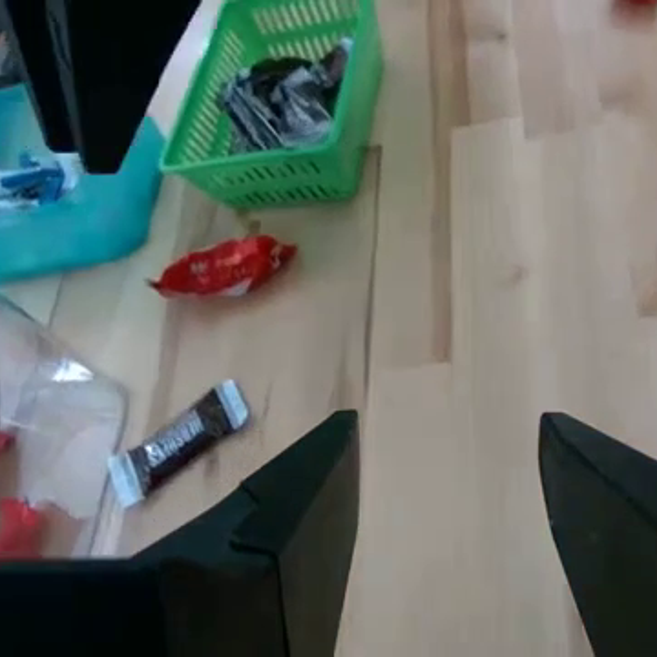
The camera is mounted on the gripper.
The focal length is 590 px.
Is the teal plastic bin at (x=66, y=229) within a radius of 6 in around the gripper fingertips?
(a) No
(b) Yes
a
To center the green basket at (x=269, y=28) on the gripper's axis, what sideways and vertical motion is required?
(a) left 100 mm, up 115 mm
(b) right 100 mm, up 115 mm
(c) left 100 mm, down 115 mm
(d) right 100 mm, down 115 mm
a
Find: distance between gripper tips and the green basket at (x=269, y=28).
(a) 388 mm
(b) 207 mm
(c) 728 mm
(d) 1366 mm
a
